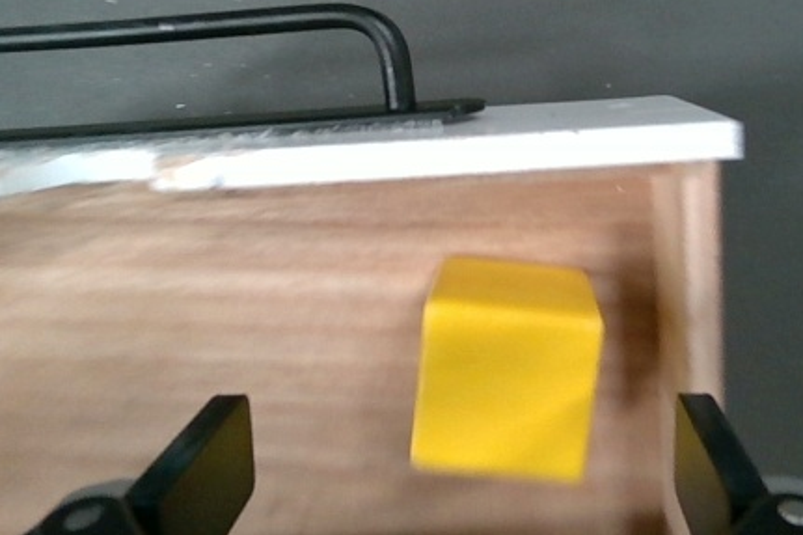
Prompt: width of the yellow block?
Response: The yellow block is approximately 4.7 cm in width.

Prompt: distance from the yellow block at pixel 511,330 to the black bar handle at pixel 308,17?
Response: The 3D distance between the yellow block at pixel 511,330 and the black bar handle at pixel 308,17 comes to 10.2 cm.

